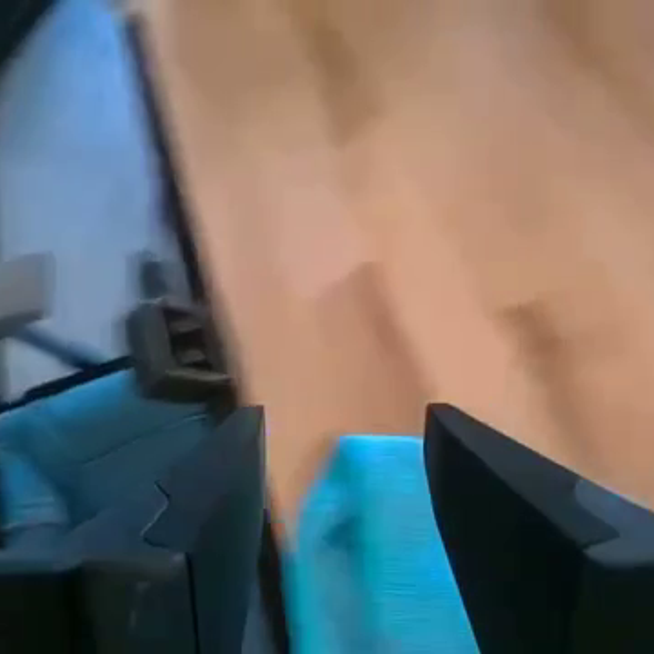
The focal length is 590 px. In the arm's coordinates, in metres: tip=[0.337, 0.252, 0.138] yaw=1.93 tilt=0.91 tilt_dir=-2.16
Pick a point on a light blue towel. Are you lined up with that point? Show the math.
Light blue towel: at (376, 605)
Where the gripper would land if lowered straight down: (554, 480)
Offset right in the image ≈ -0.073 m
Offset up in the image ≈ -0.046 m
Image right, in the arm's axes = (cos(yaw), sin(yaw)) = (cos(1.93), sin(1.93)) = (-0.352, 0.936)
Image up, in the arm's axes = (-sin(yaw), cos(yaw)) = (-0.936, -0.352)
Move = offset right * image right + offset up * image up = -0.073 * (-0.352, 0.936) + (-0.046) * (-0.936, -0.352) = (0.069, -0.052) m
New position = tip + move = (0.337, 0.252) + (0.069, -0.052) = (0.406, 0.200) m
Distance to move = sqrt(0.069^2 + (-0.052)^2) = 0.086 m
Lined up (within 0.02 m)? 0.086 >= 0.02, so no
